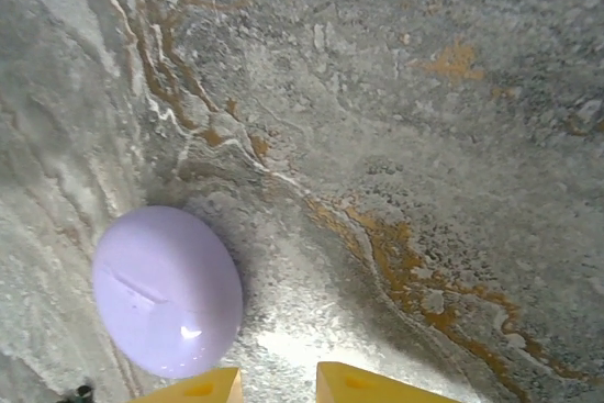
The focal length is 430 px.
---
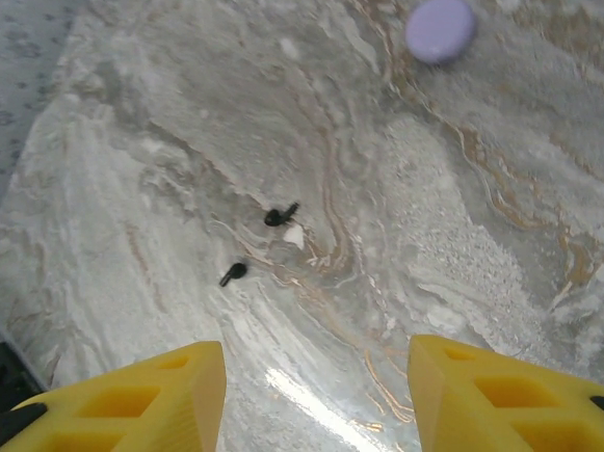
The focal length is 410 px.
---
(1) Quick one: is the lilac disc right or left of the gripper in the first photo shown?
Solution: left
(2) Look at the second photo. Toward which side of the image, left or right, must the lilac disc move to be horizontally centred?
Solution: left
